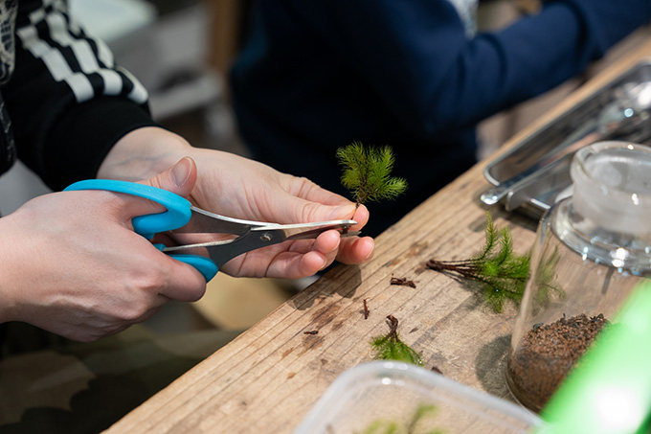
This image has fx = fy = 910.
Prompt: Please estimate the real-world length of the scissors near (x=208, y=225), taking its longest visible dimension. In inches, please.
Response: 6.7

Prompt: How long is the scissor blade near (x=264, y=238) in reality in inches?
Response: 4.4

Prompt: What is the direct line distance between the scissors near (x=208, y=225) and the scissor blade near (x=264, y=238) in inches?
Response: 1.3

